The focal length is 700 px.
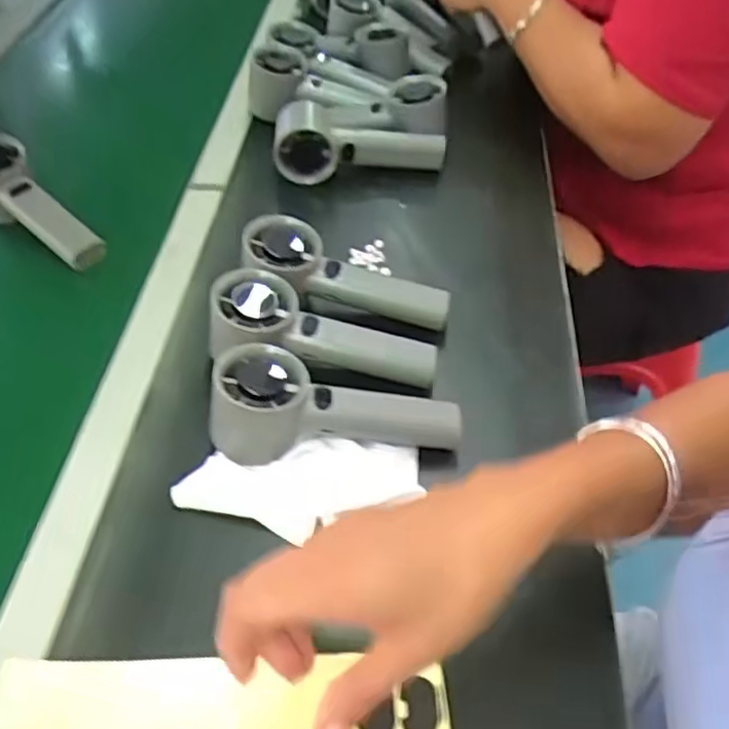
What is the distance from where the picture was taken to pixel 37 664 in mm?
355

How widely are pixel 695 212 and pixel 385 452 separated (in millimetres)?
577

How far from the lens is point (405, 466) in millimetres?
446

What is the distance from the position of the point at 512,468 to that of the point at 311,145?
40.4cm

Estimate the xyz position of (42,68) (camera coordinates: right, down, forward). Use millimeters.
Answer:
(-764, -703, 1653)

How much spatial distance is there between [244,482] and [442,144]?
403 mm

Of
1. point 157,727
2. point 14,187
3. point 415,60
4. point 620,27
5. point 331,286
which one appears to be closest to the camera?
point 157,727

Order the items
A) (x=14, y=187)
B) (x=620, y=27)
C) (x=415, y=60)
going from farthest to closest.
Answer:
(x=415, y=60)
(x=620, y=27)
(x=14, y=187)

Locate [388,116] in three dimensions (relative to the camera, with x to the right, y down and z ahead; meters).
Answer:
(0.022, -0.232, 0.654)

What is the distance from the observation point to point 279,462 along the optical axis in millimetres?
438

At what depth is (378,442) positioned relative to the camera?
1.470 ft

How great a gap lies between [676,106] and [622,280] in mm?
233

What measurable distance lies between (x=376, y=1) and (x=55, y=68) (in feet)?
3.919

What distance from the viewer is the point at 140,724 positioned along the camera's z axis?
34.6 cm

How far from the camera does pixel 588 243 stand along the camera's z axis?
78.8 centimetres

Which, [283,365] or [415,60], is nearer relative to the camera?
[283,365]

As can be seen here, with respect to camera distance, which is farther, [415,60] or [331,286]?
[415,60]

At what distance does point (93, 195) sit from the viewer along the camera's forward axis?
1.278m

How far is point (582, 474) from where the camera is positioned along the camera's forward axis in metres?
0.314

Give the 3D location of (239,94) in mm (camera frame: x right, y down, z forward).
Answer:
(-125, -270, 698)

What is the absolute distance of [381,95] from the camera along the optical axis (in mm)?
701

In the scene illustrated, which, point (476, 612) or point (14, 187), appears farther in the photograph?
point (14, 187)

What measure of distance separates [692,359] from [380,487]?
762 millimetres
